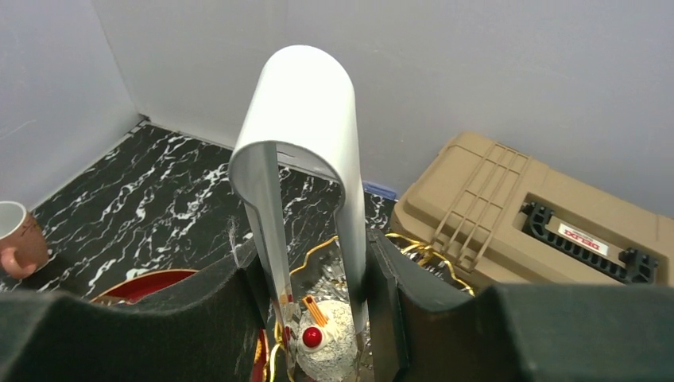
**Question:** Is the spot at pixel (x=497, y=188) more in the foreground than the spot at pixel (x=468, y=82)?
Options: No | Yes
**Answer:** Yes

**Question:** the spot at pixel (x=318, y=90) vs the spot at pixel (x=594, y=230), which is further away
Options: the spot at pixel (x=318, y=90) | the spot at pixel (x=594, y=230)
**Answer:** the spot at pixel (x=594, y=230)

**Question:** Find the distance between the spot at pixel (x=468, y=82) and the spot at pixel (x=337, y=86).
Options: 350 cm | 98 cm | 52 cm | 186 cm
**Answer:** 52 cm

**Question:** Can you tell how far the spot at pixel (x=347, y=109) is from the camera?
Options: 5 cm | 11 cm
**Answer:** 11 cm

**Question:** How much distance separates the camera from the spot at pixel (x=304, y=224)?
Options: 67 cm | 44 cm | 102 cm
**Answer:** 67 cm

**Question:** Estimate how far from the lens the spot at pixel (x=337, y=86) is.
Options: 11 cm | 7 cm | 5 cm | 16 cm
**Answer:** 11 cm

